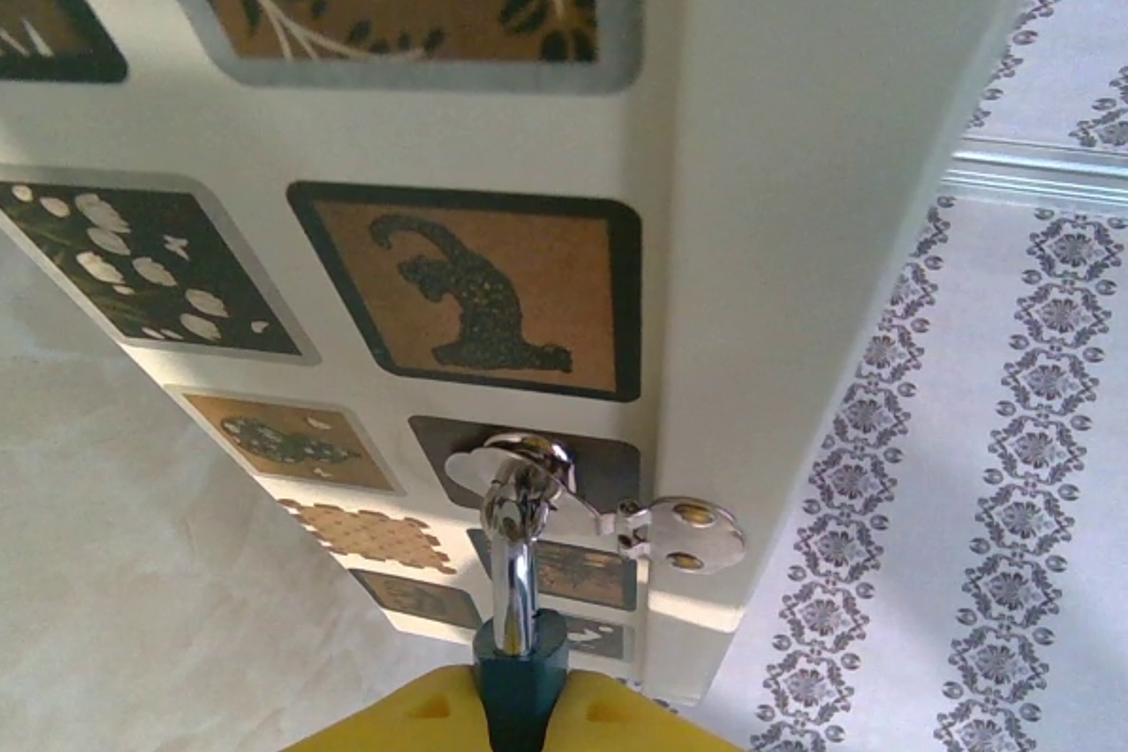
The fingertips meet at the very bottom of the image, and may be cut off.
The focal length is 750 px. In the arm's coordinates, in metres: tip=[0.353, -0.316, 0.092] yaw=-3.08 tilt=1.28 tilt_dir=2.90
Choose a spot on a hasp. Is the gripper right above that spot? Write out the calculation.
Hasp: at (684, 533)
Where the gripper would land: (48, 569)
Error right in the picture ~ 0.025 m
Error up in the picture ~ 0.013 m
Picture right, in the arm's axes = (cos(yaw), sin(yaw)) = (cos(-3.08), sin(-3.08)) = (-0.998, -0.062)
Picture up, in the arm's axes = (-sin(yaw), cos(yaw)) = (0.062, -0.998)
Move = error right * picture right + error up * picture up = 0.025 * (-0.998, -0.062) + 0.013 * (0.062, -0.998) = (-0.024, -0.015) m
Target = tip + move = (0.353, -0.316) + (-0.024, -0.015) = (0.329, -0.331) m
Length of the move = sqrt((-0.024)**2 + (-0.015)**2) = 0.028 m
Lined up (within 0.02 m)? 0.028 >= 0.02, so no
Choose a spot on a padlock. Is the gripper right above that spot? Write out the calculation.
Padlock: at (520, 650)
Where the gripper would land: (48, 569)
Error right in the picture ~ -0.001 m
Error up in the picture ~ 0.016 m, after correcting for the viewing angle (in raw pixels, the point is below the landing spot)
Picture right, in the arm's axes = (cos(yaw), sin(yaw)) = (cos(-3.08), sin(-3.08)) = (-0.998, -0.062)
Picture up, in the arm's axes = (-sin(yaw), cos(yaw)) = (0.062, -0.998)
Move = error right * picture right + error up * picture up = -0.001 * (-0.998, -0.062) + 0.016 * (0.062, -0.998) = (0.002, -0.016) m
Target = tip + move = (0.353, -0.316) + (0.002, -0.016) = (0.355, -0.332) m
Length of the move = sqrt(0.002**2 + (-0.016)**2) = 0.016 m
Lined up (within 0.02 m)? 0.016 < 0.02, so yes
